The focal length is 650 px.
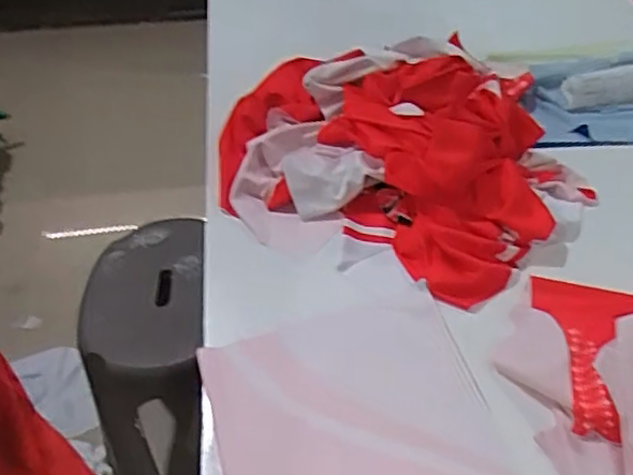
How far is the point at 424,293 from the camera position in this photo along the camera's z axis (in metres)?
0.745

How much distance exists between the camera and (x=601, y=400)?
591 millimetres

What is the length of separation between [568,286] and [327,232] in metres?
0.309

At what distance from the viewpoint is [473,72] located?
3.111 feet

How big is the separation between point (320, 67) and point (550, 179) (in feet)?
1.221

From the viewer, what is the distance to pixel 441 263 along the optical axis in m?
0.766

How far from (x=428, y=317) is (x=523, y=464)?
204 millimetres

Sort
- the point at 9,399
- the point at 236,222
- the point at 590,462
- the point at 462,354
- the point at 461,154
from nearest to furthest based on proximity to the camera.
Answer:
1. the point at 9,399
2. the point at 590,462
3. the point at 462,354
4. the point at 461,154
5. the point at 236,222

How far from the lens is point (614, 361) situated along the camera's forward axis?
61.0cm

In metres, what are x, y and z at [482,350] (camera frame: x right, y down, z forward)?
(0.182, 0.123, 0.689)

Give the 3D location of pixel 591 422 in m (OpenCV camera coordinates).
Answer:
(0.267, 0.180, 0.587)

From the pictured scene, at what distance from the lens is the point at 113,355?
1.199 metres

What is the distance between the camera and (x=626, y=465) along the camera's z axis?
554mm

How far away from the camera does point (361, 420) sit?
66.8cm

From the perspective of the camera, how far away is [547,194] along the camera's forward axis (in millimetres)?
808

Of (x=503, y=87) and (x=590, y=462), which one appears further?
(x=503, y=87)

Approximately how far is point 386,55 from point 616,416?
666 mm

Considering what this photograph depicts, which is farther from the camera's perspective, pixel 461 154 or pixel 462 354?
pixel 461 154

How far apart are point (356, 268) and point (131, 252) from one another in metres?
0.729

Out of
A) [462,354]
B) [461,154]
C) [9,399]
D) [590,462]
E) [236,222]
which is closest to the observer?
[9,399]

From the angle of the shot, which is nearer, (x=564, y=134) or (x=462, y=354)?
(x=462, y=354)

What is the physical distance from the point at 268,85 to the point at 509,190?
0.384 meters

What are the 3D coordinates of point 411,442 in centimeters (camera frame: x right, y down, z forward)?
(9.6, 20.6, 63.6)
